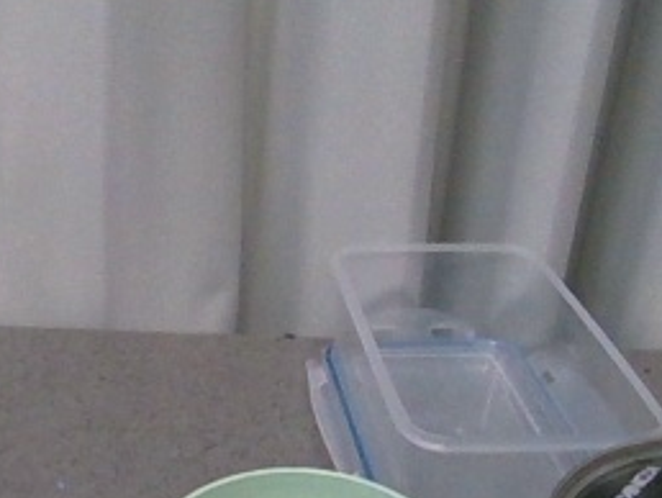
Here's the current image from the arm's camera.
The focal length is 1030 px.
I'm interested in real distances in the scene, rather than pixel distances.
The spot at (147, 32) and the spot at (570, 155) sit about 27.6 centimeters from each other.
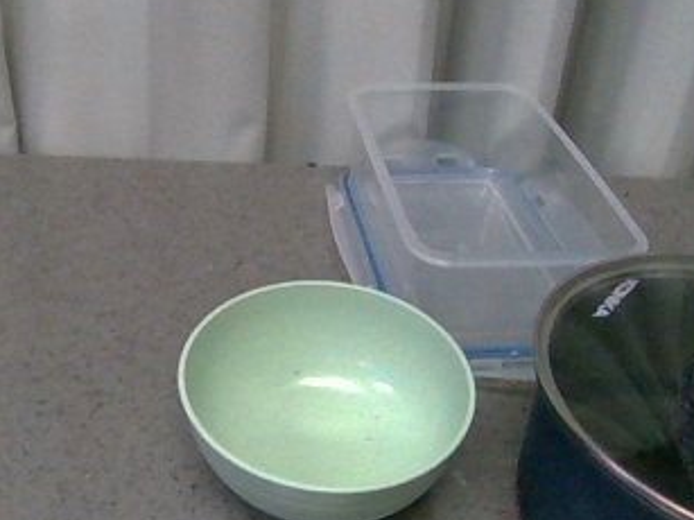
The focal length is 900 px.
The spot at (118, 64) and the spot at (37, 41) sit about 6.2 centimeters from each other.
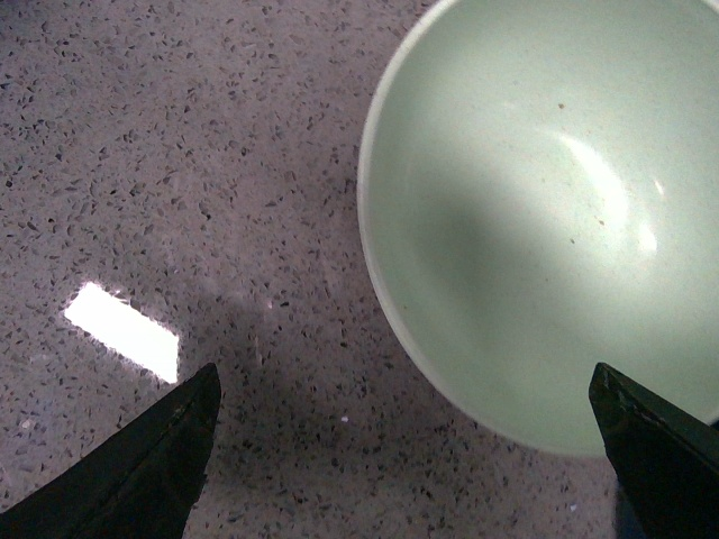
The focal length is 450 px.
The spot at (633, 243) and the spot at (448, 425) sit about 9.7 centimeters from each other.
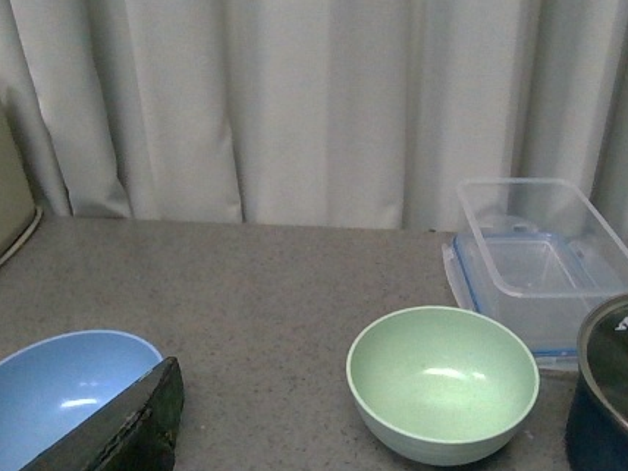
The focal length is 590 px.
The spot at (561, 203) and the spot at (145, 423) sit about 64.6 centimeters from each other.
